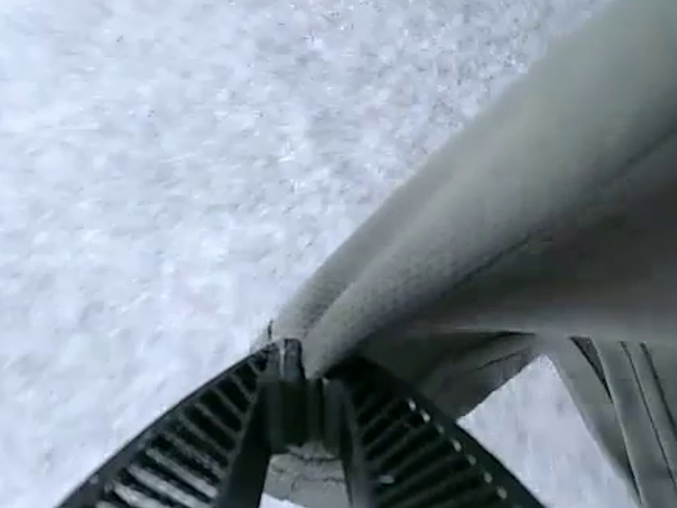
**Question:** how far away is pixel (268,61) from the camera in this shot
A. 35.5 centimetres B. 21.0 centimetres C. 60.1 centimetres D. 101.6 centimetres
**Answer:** A

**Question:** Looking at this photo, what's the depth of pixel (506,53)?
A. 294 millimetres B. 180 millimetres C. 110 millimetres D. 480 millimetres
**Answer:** A

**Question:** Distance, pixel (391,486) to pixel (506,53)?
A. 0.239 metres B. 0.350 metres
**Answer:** A

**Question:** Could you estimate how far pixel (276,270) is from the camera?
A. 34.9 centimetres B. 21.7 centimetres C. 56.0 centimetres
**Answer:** A

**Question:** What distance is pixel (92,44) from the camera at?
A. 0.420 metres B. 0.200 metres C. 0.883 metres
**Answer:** A

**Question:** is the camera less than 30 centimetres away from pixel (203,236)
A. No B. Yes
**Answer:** A

